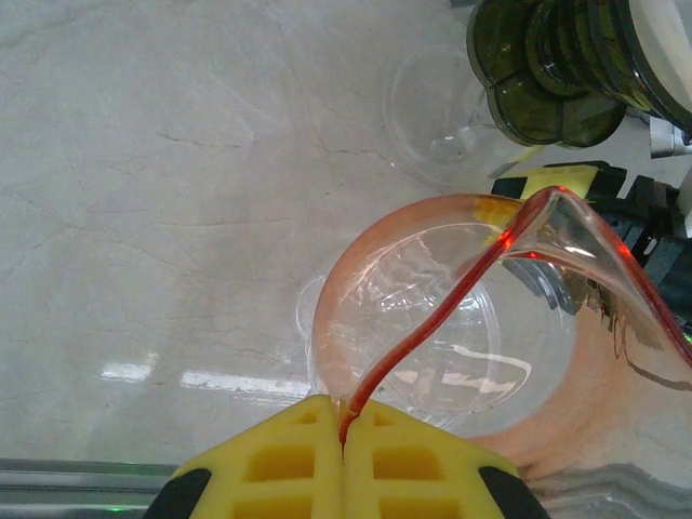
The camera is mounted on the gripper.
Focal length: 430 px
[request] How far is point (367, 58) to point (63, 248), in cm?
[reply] about 22.8 centimeters
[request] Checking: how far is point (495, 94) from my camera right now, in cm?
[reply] about 18.9 centimeters
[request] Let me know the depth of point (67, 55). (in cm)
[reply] about 24.2 centimeters
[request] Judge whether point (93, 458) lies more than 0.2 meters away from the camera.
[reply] yep
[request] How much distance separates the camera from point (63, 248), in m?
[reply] about 0.253 meters
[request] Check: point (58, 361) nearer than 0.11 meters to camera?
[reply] nope
